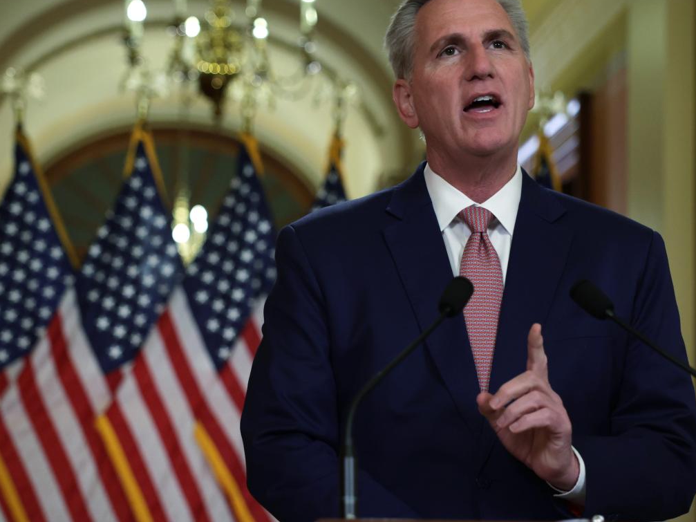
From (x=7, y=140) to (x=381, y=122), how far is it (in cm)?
381

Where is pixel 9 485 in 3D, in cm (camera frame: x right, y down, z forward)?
(-156, 103, 607)

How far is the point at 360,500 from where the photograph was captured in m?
1.84

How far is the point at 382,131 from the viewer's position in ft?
36.0

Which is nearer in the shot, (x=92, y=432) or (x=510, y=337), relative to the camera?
(x=510, y=337)

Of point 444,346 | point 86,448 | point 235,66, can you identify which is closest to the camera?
point 444,346

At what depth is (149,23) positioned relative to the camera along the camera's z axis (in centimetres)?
1135

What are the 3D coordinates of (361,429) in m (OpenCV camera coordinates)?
(0.02, 0.26, 2.03)

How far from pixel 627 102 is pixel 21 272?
11.1 ft

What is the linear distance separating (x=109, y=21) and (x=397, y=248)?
9.28 meters

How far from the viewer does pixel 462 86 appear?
7.16ft

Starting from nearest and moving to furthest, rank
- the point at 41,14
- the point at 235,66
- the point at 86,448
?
the point at 86,448, the point at 235,66, the point at 41,14

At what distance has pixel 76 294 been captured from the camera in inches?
266

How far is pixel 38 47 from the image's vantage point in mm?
10685

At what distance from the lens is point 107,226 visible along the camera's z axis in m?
7.22

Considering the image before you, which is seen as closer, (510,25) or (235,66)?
(510,25)

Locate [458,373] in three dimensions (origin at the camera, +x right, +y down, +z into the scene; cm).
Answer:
(17, 17, 200)

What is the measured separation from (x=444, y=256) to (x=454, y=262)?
63 millimetres

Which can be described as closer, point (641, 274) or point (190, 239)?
point (641, 274)

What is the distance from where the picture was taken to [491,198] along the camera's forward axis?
222 cm

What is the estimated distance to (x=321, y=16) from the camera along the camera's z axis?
414 inches

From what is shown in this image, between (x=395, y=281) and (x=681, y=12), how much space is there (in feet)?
10.5

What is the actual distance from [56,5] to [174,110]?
4.29 m
